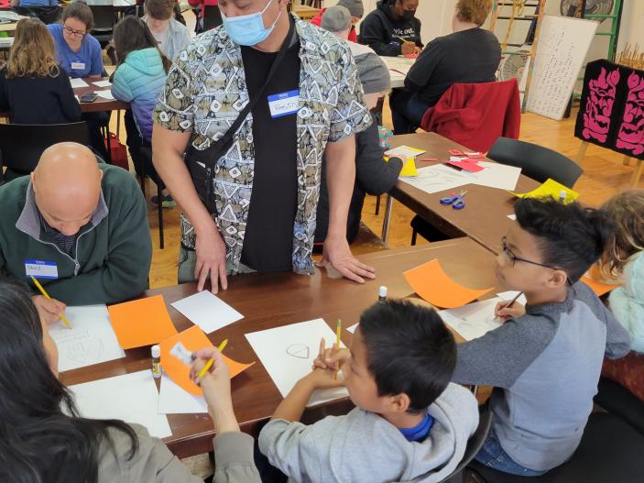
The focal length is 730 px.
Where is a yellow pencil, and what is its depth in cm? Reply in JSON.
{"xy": [337, 345], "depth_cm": 146.0}
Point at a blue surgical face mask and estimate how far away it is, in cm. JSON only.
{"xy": [249, 27], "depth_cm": 150.6}
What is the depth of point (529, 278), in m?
1.462
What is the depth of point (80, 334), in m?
1.534
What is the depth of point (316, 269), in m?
1.788
